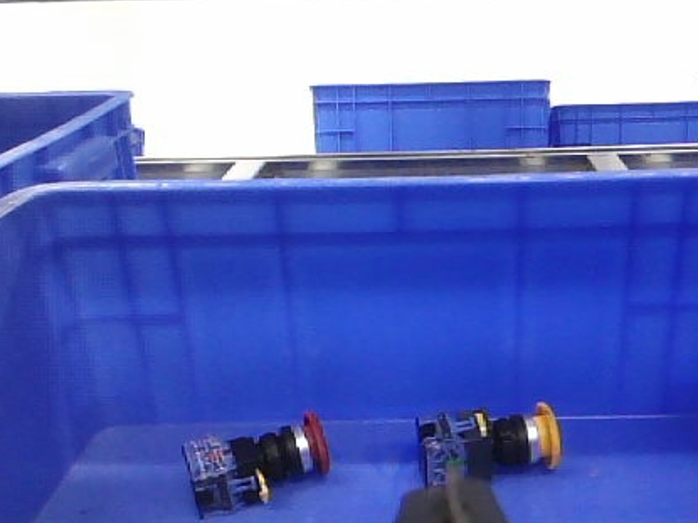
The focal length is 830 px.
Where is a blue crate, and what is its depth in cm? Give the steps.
Pixel: (454, 113)
Opposite edges: (315, 119), (549, 113)
Apparent span = sqrt((549 - 315)^2 + (119 - 113)^2) = 234 px
Physical span ≈ 42.6 cm
Distance from the camera = focal length * physical span / apparent span = 830 * 42.6 / 234 = 151.1 cm
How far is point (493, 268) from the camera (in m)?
0.489
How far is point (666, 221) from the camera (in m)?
0.478
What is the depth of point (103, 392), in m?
0.521
